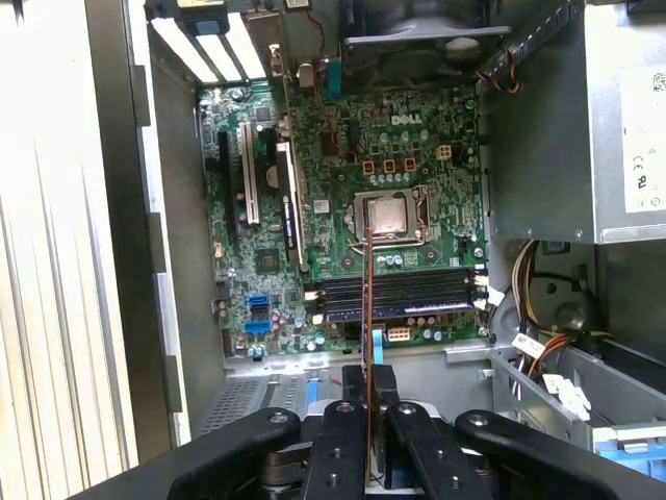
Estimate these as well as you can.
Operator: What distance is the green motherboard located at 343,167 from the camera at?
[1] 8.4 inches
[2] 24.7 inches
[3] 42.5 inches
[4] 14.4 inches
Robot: [4]
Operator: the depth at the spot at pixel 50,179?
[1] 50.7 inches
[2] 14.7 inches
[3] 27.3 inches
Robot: [2]
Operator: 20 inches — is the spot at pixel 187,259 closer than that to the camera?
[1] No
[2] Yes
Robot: [2]
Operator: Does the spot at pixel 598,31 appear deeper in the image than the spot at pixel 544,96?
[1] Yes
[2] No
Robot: [2]
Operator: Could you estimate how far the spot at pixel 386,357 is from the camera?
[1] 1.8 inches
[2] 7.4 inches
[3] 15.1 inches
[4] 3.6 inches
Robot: [3]
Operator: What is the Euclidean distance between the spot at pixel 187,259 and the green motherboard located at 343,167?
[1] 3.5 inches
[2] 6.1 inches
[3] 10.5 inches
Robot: [2]
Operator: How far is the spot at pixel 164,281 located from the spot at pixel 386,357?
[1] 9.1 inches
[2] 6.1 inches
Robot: [1]
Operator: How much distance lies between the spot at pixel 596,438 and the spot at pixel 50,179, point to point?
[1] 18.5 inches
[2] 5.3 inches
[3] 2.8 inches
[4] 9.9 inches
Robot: [1]
